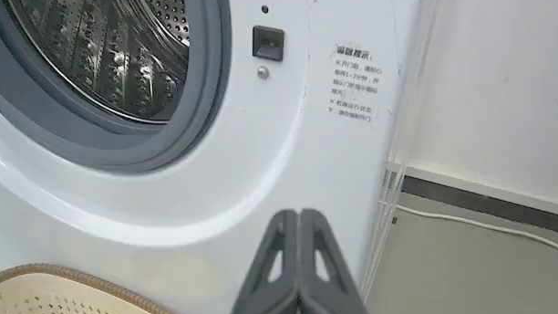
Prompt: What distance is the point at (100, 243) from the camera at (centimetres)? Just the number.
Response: 51.2

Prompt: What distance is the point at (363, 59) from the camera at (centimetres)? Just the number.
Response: 27.9

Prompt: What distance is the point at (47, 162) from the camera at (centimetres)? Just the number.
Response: 50.8

